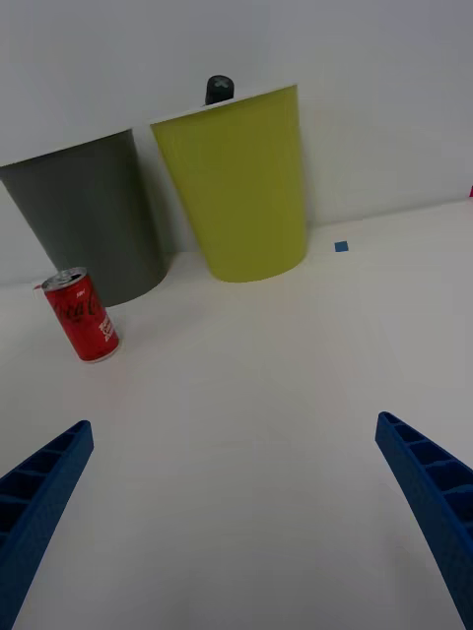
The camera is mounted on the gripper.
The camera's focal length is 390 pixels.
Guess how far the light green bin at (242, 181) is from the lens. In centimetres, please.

47.5 centimetres

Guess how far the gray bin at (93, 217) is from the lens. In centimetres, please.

51.9 centimetres

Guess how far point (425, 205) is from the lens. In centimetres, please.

65.1 centimetres

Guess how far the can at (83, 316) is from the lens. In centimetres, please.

43.1 centimetres

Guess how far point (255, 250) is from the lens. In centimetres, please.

52.9 centimetres

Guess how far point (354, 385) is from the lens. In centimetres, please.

33.0 centimetres

